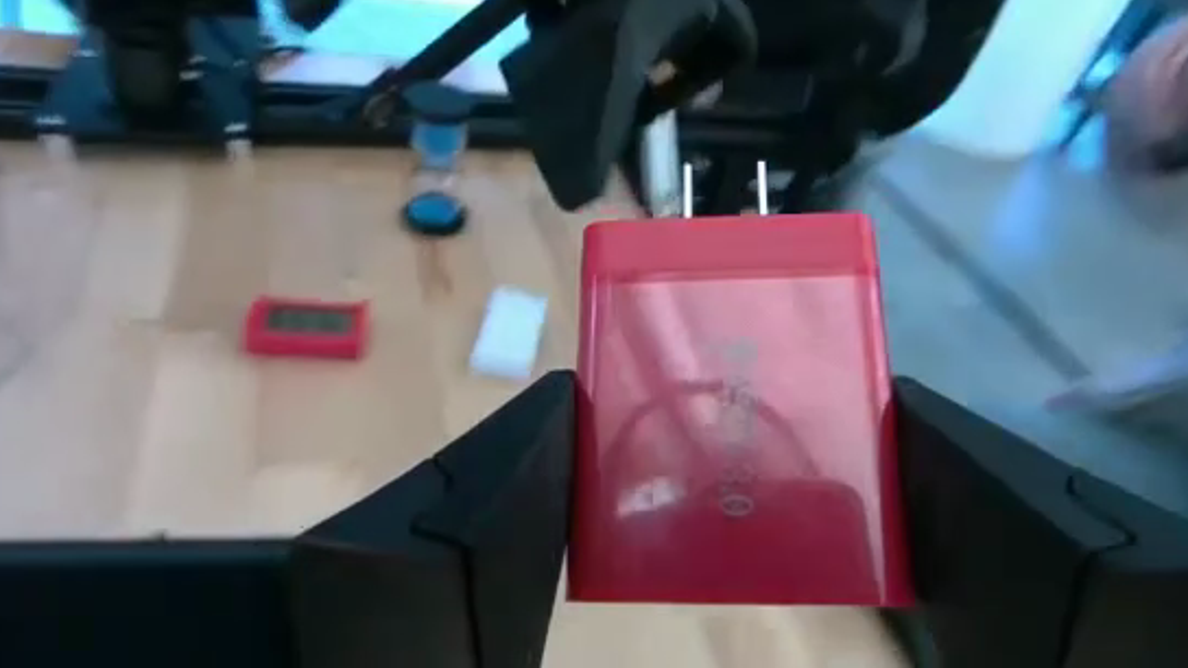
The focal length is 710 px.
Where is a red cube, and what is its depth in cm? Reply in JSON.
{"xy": [732, 407], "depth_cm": 9.6}
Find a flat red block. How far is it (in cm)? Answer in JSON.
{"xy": [304, 328], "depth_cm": 39.8}
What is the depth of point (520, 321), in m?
0.443
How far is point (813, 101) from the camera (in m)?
0.760
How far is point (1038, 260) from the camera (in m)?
2.399
